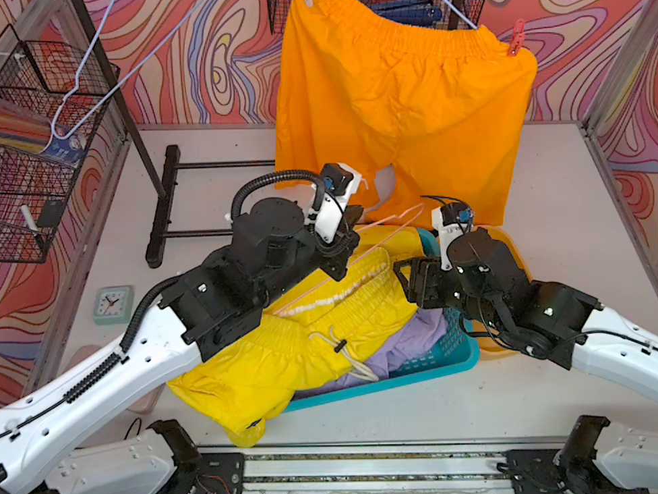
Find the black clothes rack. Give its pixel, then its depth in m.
(166, 235), 1.022 m
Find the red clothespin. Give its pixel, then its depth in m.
(520, 35), 0.648 m
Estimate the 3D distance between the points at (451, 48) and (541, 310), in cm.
37.1
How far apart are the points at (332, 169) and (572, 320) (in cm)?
31.2
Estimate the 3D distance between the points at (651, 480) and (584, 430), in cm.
10.1
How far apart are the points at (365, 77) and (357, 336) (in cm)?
40.9
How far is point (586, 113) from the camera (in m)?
1.244
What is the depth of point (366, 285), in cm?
79.6
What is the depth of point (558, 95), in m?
1.210
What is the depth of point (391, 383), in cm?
74.8
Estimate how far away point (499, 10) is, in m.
1.031
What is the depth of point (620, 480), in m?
0.618
